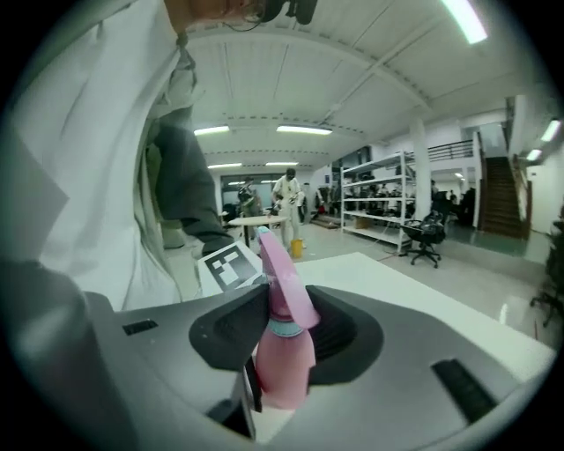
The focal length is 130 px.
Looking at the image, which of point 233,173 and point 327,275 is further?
point 233,173

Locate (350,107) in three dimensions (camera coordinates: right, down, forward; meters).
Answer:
(1.184, -2.072, 1.827)

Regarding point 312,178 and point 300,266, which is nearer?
point 300,266

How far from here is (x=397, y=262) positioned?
5.391 feet

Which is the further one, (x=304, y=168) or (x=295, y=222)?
(x=304, y=168)

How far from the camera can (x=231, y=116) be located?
2064mm

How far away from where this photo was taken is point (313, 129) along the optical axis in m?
2.324

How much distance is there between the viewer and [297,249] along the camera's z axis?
2338 mm

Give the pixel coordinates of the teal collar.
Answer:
(284,327)

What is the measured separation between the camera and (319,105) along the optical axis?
6.171 feet

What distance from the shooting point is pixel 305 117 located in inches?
89.98

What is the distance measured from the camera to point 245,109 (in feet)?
6.302

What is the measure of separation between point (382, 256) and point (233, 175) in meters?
5.195

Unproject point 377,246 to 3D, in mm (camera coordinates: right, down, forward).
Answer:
(1875, 502, 2362)

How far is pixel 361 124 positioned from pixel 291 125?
1626 millimetres

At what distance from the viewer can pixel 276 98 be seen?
170.3 centimetres

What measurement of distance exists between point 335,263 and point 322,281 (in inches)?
4.55

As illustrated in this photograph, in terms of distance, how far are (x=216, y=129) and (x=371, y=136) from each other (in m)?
3.637
